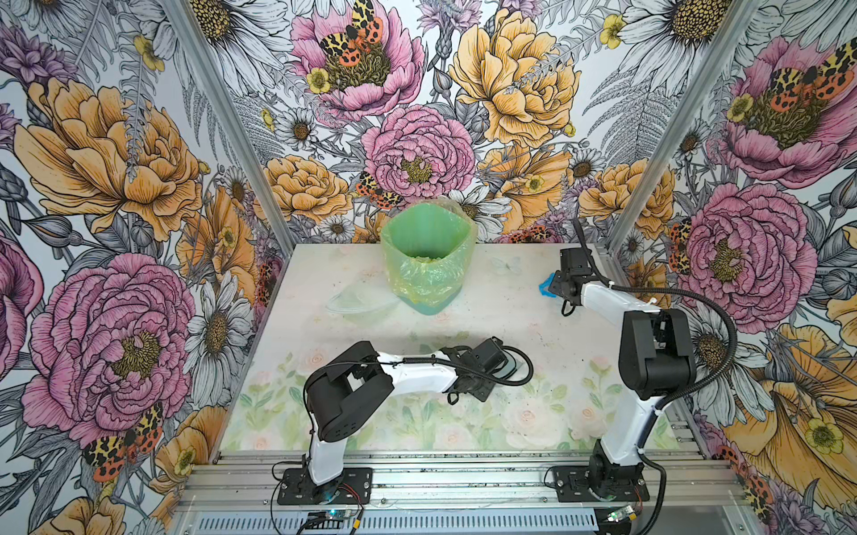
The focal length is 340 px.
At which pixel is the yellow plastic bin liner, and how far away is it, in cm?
(428, 246), 107.3 cm
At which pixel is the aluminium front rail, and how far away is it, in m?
(410, 483), 0.764 m
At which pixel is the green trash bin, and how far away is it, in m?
(429, 246), 1.072 m
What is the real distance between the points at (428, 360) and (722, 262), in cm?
74.9
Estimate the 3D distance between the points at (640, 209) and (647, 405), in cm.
78.1
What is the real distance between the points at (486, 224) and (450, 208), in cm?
27.8
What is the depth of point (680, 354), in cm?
53.1
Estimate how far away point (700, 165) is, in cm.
86.6
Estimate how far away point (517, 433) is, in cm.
83.1
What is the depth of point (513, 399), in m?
0.89
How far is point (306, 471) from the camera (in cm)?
64.1
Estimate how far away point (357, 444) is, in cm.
80.9
